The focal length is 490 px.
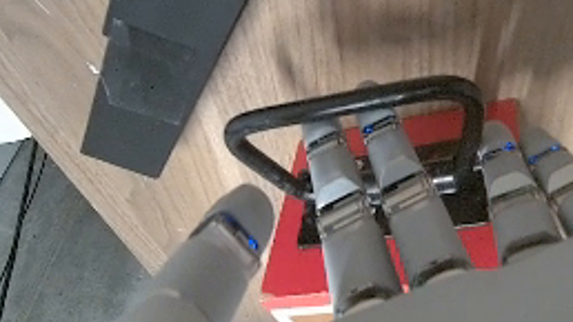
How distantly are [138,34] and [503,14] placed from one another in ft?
0.463

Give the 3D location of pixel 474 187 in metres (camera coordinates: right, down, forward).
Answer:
(0.071, 0.009, 0.176)

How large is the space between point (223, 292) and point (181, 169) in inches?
8.63

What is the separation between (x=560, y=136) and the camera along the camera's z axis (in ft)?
0.756

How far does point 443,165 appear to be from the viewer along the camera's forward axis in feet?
0.587

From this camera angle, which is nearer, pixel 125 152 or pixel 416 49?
pixel 416 49

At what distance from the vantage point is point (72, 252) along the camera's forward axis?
131.0 cm

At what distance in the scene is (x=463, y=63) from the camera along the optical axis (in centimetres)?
21.0

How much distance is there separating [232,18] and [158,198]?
0.194 metres

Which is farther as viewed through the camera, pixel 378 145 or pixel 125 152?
pixel 125 152

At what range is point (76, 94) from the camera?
0.284 m

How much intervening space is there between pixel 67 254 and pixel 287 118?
4.178ft

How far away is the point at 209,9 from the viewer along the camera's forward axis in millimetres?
182

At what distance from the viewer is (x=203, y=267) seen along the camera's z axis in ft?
0.357

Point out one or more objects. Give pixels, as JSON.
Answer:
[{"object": "black wire handle", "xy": [349, 105]}]

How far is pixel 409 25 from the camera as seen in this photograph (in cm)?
20.2

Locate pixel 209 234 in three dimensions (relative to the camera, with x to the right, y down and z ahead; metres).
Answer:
(-0.016, 0.015, 0.118)
